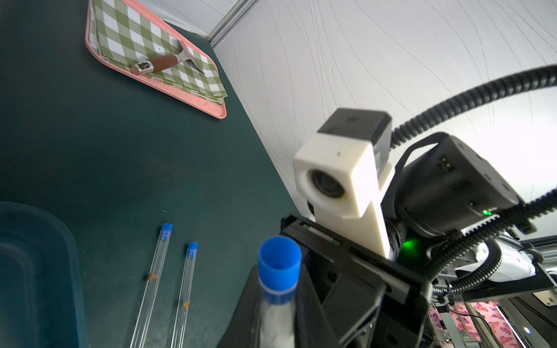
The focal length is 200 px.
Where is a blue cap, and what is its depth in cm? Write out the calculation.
Position in the image: (273, 280)
Opposite edges: (258, 263), (300, 264)
Span in pixels = sqrt((300 - 258)^2 + (264 - 263)^2) = 42 px
True span: about 1.4 cm
Distance = focal length * true span / span in pixels = 200 * 1.4 / 42 = 6.7 cm
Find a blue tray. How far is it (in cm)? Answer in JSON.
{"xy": [55, 285], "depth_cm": 17.6}
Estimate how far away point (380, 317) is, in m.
0.113
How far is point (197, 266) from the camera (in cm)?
32.7
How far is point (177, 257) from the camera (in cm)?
30.6
